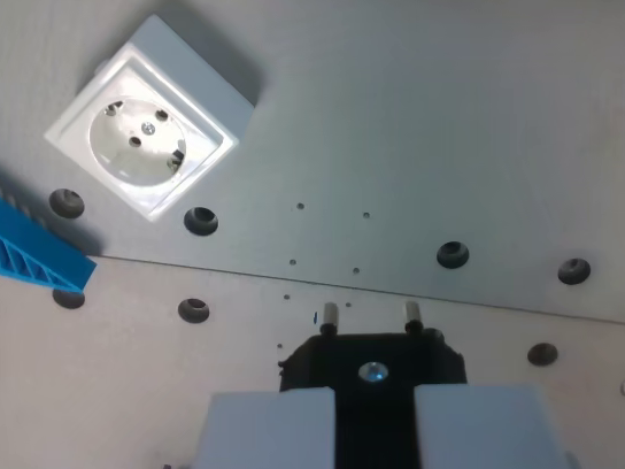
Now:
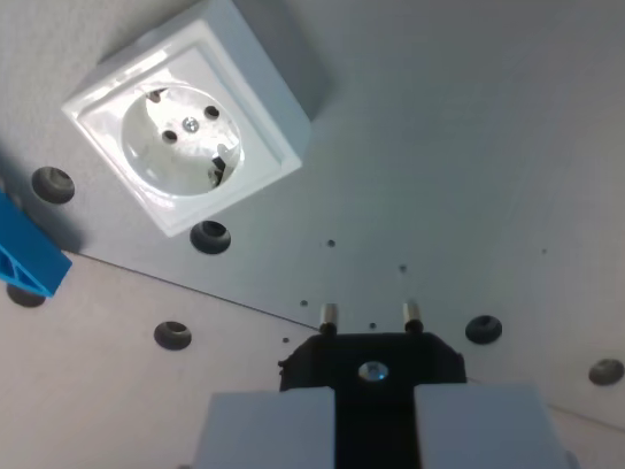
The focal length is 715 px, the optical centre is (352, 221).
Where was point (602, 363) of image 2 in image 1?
[572, 264]
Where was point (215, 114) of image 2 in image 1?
[165, 116]
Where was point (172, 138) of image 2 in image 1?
[137, 142]
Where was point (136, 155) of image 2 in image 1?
[108, 161]
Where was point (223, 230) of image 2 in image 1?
[212, 214]
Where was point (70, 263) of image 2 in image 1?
[95, 264]
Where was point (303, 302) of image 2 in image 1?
[292, 261]
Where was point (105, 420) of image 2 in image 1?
[159, 393]
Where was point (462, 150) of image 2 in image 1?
[386, 102]
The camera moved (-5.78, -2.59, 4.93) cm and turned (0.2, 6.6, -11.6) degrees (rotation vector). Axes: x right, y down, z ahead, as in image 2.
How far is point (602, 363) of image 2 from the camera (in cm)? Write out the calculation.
In image 1: (572, 264)
Lens distortion: small
Corrected for the turn = (572, 264) rotated by (-0.2, -6.6, 11.6) degrees = (472, 299)
Disparity in x = 472 - 602 = -130 px
Pixels from centre = 472 - 352 = 120 px
Depth = (focal length × move right - pixels from centre × move ahead) / disparity = (715 × (-5.78) - 120 × 4.93) / (-130) = (-4132.7 - 591.6) / (-130) = -4724.3 / (-130) = 36.3 cm
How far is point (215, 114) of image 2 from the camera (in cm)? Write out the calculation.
In image 1: (165, 116)
Lens distortion: small
Corrected for the turn = (165, 116) rotated by (-0.2, -6.6, 11.6) degrees = (101, 70)
Disparity in x = 101 - 215 = -114 px
Pixels from centre = 101 - 352 = -251 px
Depth = (focal length × move right - pixels from centre × move ahead) / disparity = (715 × (-5.78) - (-251) × 4.93) / (-114) = (-4132.7 - (-1237.43)) / (-114) = -2895.27 / (-114) = 25.4 cm
